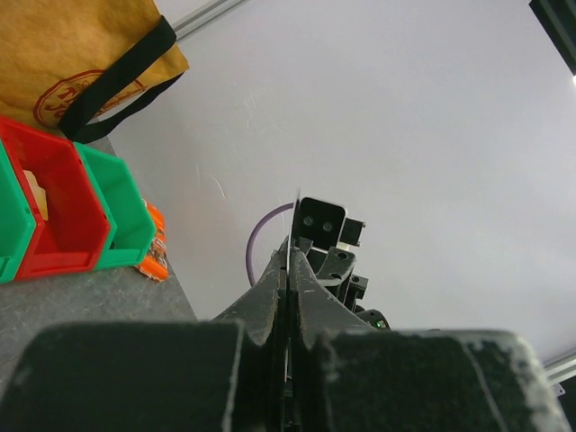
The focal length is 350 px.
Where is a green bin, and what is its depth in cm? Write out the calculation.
Pixel: (132, 231)
Opposite edges: (110, 155), (128, 265)
Span in the image = √((128 - 110)² + (265 - 155)²) = 111 px
True span ≈ 18.4 cm
Depth = focal length · true span / span in the image = 350 · 18.4 / 111 = 58.0 cm
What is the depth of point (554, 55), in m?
0.727
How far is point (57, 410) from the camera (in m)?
0.029
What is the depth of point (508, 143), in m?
0.730
